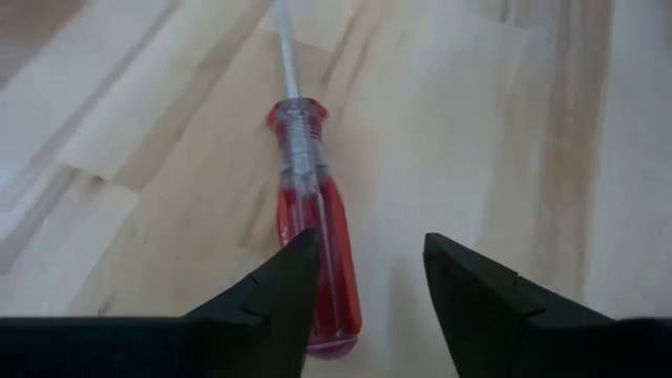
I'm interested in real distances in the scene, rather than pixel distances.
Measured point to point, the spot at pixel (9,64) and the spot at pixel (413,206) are 16 cm apart.
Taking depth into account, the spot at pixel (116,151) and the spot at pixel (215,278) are 6 cm apart.
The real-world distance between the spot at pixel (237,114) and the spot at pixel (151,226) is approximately 5 cm.
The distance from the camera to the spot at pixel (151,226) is 11 cm.
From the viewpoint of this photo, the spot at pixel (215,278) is 11 cm away.
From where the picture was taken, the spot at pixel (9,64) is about 13 cm away.
